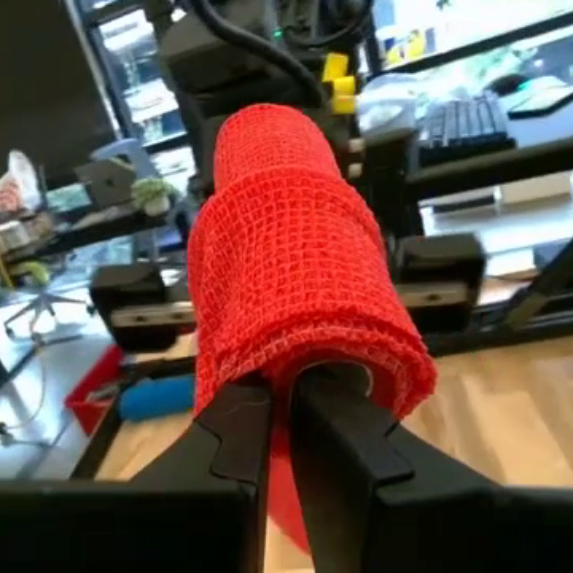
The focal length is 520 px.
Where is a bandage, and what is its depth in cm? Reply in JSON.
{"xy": [296, 295], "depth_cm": 10.3}
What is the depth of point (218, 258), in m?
0.128
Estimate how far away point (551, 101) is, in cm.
100.4
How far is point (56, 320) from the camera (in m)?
3.486
